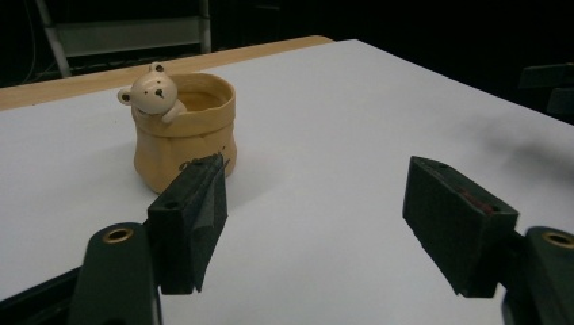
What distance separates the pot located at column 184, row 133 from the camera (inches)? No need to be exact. I'd estimate 8 in.
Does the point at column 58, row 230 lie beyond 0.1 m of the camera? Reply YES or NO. YES
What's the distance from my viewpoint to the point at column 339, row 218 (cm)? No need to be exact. Roughly 25 cm from the viewpoint.
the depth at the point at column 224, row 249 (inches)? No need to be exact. Its depth is about 8 in.
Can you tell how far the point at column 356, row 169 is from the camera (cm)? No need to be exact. The camera is 31 cm from the point at column 356, row 169.
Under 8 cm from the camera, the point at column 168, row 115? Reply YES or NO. NO
